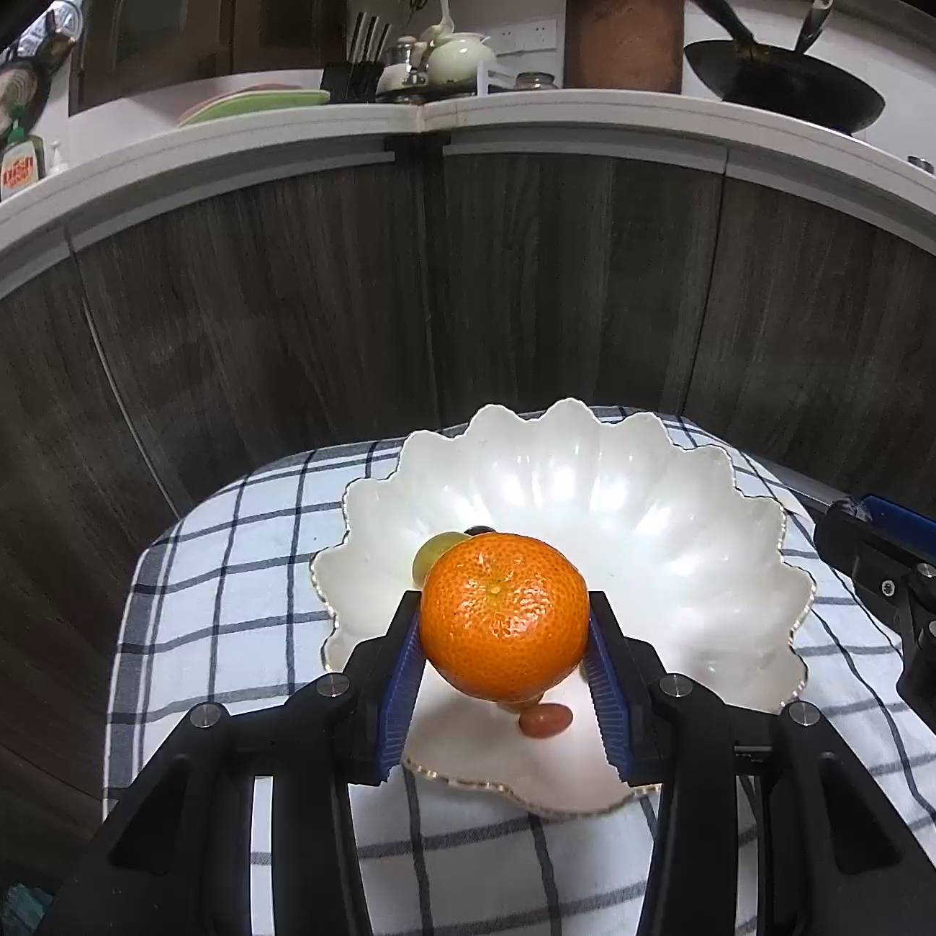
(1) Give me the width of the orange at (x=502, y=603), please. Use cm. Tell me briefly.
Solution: The true width of the orange at (x=502, y=603) is 4.0 cm.
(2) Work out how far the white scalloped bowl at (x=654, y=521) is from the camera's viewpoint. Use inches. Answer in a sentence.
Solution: Looking through the camera, the white scalloped bowl at (x=654, y=521) is about 12.5 in away.
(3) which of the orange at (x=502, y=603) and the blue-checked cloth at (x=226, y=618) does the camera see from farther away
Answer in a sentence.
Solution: Of the orange at (x=502, y=603) and the blue-checked cloth at (x=226, y=618), the one sitting further away is the blue-checked cloth.
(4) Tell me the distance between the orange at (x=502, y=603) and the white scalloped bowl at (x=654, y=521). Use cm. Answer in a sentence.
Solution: From the orange at (x=502, y=603) to the white scalloped bowl at (x=654, y=521) it is 24.9 cm.
